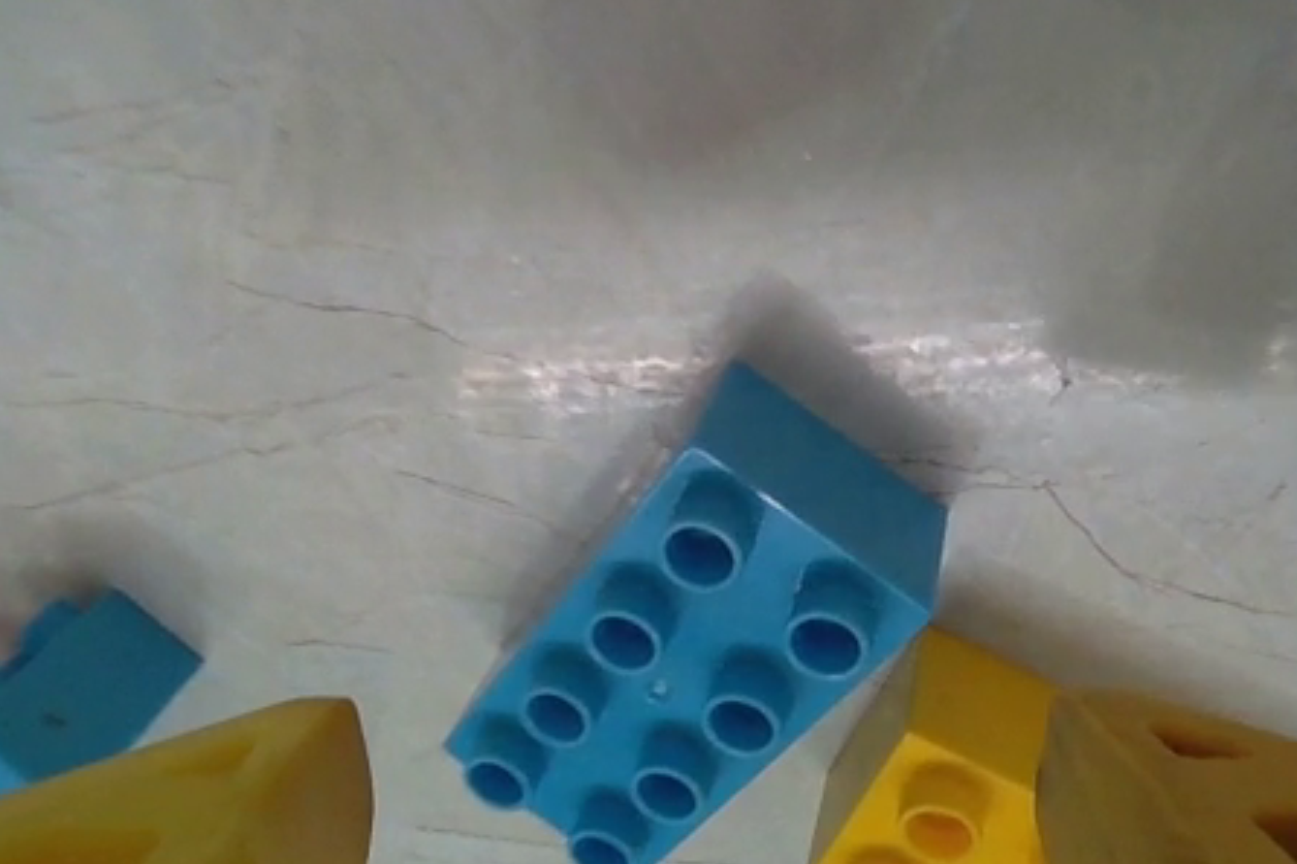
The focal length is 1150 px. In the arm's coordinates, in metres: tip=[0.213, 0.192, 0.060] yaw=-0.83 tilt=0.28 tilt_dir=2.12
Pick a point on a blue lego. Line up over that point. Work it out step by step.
Blue lego: pixel (696, 658)
Spot straight below the gripper: (779, 545)
Error right in the picture ≈ -0.009 m
Error up in the picture ≈ -0.017 m
Picture right, in the arm's axes = (cos(yaw), sin(yaw)) = (cos(-0.83), sin(-0.83)) = (0.675, -0.738)
Picture up, in the arm's axes = (-sin(yaw), cos(yaw)) = (0.738, 0.675)
Move = error right × picture right + error up × picture up = -0.009 × (0.675, -0.738) + (-0.017) × (0.738, 0.675) = (-0.019, -0.005) m
New position = tip + move = (0.213, 0.192) + (-0.019, -0.005) = (0.194, 0.187) m
Distance to move = √((-0.019)² + (-0.005)²) = 0.01965 m
Lined up before the move (within 0.02 m)? 0.01965 < 0.02, so yes
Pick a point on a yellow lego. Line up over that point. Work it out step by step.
Yellow lego: pixel (943, 833)
Spot straight below the gripper: (779, 545)
Error right in the picture ≈ 0.019 m
Error up in the picture ≈ -0.037 m
Picture right, in the arm's axes = (cos(yaw), sin(yaw)) = (cos(-0.83), sin(-0.83)) = (0.675, -0.738)
Picture up, in the arm's axes = (-sin(yaw), cos(yaw)) = (0.738, 0.675)
Move = error right × picture right + error up × picture up = 0.019 × (0.675, -0.738) + (-0.037) × (0.738, 0.675) = (-0.014, -0.039) m
New position = tip + move = (0.213, 0.192) + (-0.014, -0.039) = (0.199, 0.153) m
Distance to move = √((-0.014)² + (-0.039)²) = 0.041 m
Lined up before the move (within 0.02 m)? 0.041 ≥ 0.02, so no
